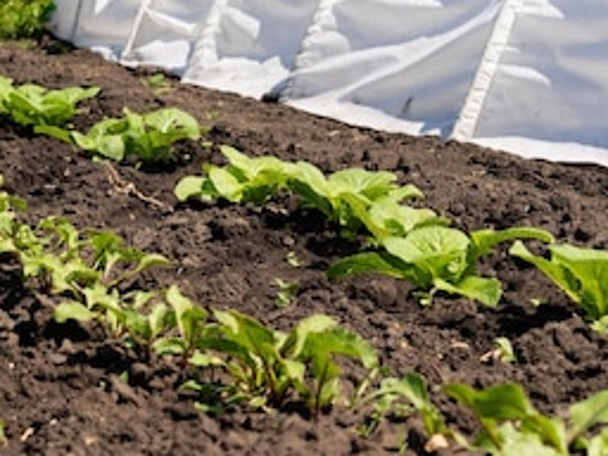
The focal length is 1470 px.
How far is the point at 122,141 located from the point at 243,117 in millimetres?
1499

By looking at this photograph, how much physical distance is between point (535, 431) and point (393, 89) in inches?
179

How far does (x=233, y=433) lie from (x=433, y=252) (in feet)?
3.54

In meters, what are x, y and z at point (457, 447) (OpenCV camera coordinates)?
(0.29, 0.42, 2.83)

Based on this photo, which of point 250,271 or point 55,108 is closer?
point 250,271

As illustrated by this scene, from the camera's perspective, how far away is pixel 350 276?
4089 millimetres

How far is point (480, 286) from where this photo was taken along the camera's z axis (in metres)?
3.74

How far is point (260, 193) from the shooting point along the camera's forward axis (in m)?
4.88

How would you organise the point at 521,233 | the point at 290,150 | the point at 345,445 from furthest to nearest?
1. the point at 290,150
2. the point at 521,233
3. the point at 345,445

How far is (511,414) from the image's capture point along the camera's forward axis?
251cm

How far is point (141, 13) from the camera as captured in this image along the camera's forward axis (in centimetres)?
938

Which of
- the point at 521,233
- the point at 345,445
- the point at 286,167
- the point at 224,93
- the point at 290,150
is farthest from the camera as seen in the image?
the point at 224,93

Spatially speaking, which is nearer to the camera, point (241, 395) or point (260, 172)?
point (241, 395)

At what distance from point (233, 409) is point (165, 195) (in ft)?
7.25

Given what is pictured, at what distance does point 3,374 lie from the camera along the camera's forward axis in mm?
3469

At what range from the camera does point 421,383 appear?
2.78m

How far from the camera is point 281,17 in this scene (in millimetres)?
8132

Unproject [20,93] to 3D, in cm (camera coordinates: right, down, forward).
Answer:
(-123, -58, 634)

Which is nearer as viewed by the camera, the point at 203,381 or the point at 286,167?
the point at 203,381

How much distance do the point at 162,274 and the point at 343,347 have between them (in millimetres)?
1481

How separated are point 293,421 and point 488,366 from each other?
0.69 m

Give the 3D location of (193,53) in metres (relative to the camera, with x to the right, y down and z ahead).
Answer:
(-0.65, -1.02, 8.59)

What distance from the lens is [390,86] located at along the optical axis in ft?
23.2
